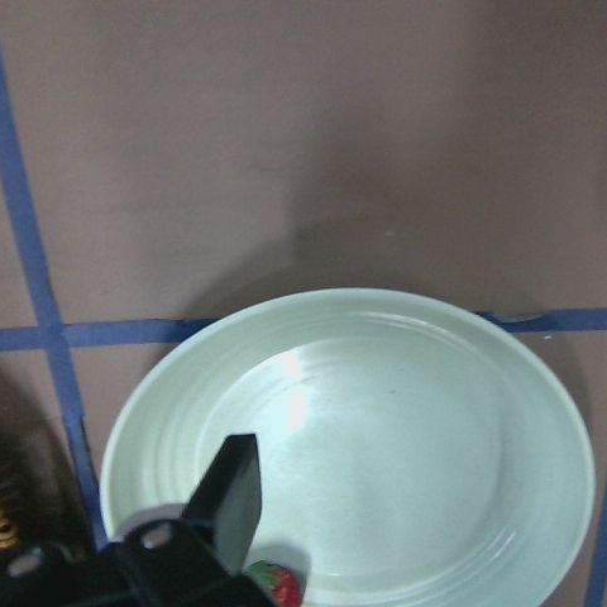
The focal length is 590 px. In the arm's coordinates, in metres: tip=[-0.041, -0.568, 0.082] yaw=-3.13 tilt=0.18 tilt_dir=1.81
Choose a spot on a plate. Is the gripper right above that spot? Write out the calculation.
Plate: at (426, 460)
Spot straight below the gripper: (420, 337)
Gap right in the image ≈ 0.003 m
Gap up in the image ≈ -0.063 m
Image right, in the arm's axes = (cos(yaw), sin(yaw)) = (cos(-3.13), sin(-3.13)) = (-1.000, -0.012)
Image up, in the arm's axes = (-sin(yaw), cos(yaw)) = (0.012, -1.000)
Move = gap right × image right + gap up × image up = 0.003 × (-1.000, -0.012) + (-0.063) × (0.012, -1.000) = (-0.004, 0.063) m
New position = tip + move = (-0.041, -0.568) + (-0.004, 0.063) = (-0.045, -0.505) m
Length of the move = √((-0.004)² + 0.063²) = 0.063 m
Lined up (within 0.02 m)? 0.063 ≥ 0.02, so no
